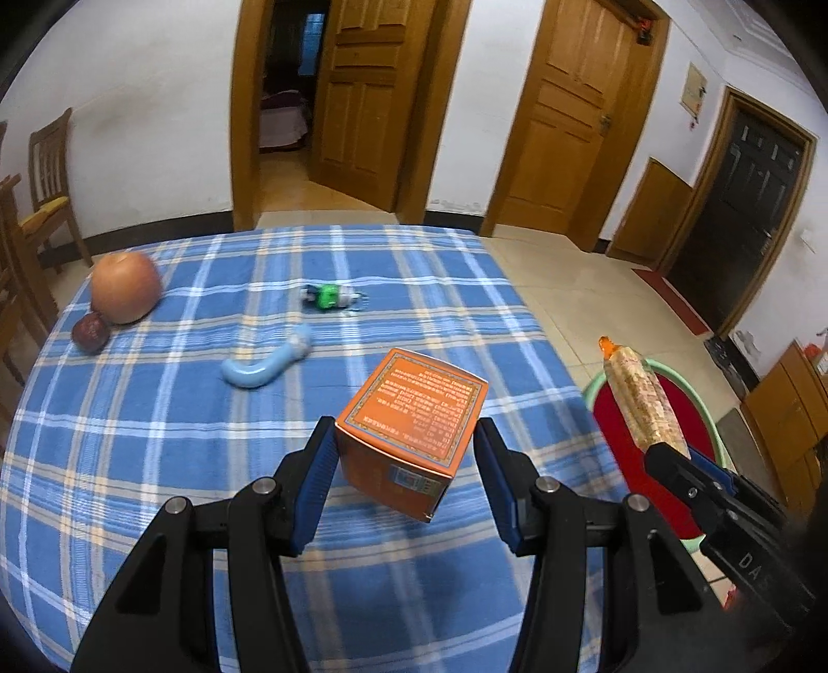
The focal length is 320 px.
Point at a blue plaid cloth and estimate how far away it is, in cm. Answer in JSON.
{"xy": [156, 398], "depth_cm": 17.8}
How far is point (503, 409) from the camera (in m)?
0.229
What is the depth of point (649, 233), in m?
1.967
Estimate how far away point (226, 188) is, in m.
1.207
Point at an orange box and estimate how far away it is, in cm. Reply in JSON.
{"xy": [403, 433], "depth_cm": 10.5}
